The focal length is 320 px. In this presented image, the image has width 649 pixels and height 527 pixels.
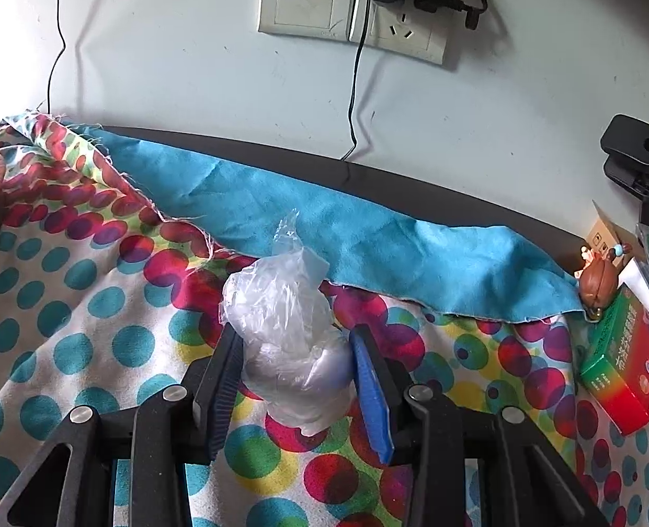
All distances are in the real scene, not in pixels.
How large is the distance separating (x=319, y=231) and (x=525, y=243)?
0.506 ft

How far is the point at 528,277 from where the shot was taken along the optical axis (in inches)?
7.94

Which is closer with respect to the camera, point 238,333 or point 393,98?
point 238,333

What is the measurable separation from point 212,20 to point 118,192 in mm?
188

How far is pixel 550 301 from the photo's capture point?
18.7cm

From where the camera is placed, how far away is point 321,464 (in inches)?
4.54

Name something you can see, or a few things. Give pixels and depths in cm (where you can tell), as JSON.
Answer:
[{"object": "small brown figurine", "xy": [600, 285]}, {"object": "polka-dot cloth", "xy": [61, 340], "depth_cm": 12.5}, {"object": "blue cloth", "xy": [375, 240], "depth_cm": 21.9}]

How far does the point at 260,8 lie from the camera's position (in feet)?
0.699

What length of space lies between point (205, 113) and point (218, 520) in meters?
0.347

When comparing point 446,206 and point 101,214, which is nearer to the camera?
point 101,214

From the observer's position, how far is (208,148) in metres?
0.292

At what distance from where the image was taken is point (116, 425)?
6.2 cm

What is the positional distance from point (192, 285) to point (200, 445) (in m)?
0.119

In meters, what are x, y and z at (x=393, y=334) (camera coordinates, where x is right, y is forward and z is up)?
(0.038, 0.168, -0.038)

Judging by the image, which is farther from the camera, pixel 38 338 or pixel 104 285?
pixel 104 285

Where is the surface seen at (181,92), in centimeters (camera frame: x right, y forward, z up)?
(-15.2, 28.6, 18.5)

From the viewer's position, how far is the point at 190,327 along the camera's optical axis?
0.493ft

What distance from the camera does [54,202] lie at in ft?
0.652
